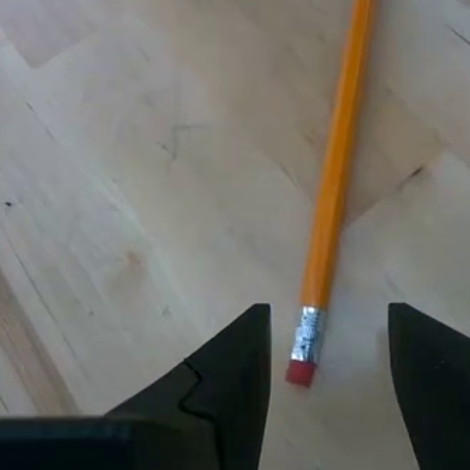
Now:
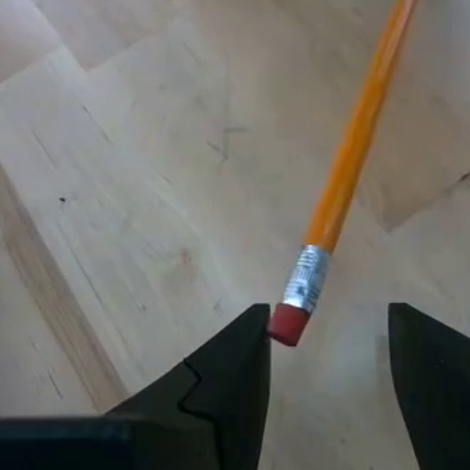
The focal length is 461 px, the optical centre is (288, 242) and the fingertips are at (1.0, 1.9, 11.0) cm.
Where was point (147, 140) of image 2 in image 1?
[95, 140]
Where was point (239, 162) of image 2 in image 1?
[190, 161]
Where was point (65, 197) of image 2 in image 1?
[11, 201]
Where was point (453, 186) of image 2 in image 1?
[405, 181]
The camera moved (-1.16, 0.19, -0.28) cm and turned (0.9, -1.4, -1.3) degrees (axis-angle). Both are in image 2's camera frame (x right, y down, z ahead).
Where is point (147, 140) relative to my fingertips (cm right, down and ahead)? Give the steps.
Same point in image 1: (95, 140)
Lens distortion: small
Without the rotation = (95, 140) rotated by (-0.9, 1.4, 1.3) degrees = (111, 144)
Disparity in x = 111 − 147 = -36 px
Pixels from centre = 111 − 288 = -177 px
Depth = (focal length × move right − pixels from centre × move ahead) / disparity = (461 × (-1.16) − (-177) × (-0.28)) / (-36) = (-534.76 − 49.56) / (-36) = -584.32 / (-36) = 16.2 cm
Right of the camera = (x − centre x) × depth / focal length = (147 − 288) × 16.2 / 461 = -5.0 cm
Down from the camera = (y − centre y) × depth / focal length = (140 − 242) × 16.2 / 461 = -3.6 cm
From the fingertips = (right, down, depth) − fingertips = (-5.0, -3.6, 16.2) − (1.0, 1.9, 11.0) = (-6.0, -5.5, 5.2) cm
Between the fingers? no
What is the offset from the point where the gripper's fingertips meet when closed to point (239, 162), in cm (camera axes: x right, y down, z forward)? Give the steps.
Same point in image 1: (190, 161)
Lens distortion: small
Without the rotation = (190, 161) rotated by (-0.9, 1.4, 1.3) degrees = (204, 167)
Disparity in x = 204 − 239 = -35 px
Pixels from centre = 204 − 288 = -84 px
Depth = (focal length × move right − pixels from centre × move ahead) / disparity = (461 × (-1.16) − (-84) × (-0.28)) / (-35) = (-534.76 − 23.52) / (-35) = -558.28 / (-35) = 16.0 cm
Right of the camera = (x − centre x) × depth / focal length = (239 − 288) × 16.0 / 461 = -1.7 cm
Down from the camera = (y − centre y) × depth / focal length = (162 − 242) × 16.0 / 461 = -2.8 cm
From the fingertips = (right, down, depth) − fingertips = (-1.7, -2.8, 16.0) − (1.0, 1.9, 11.0) = (-2.7, -4.7, 5.0) cm
Between the fingers? no
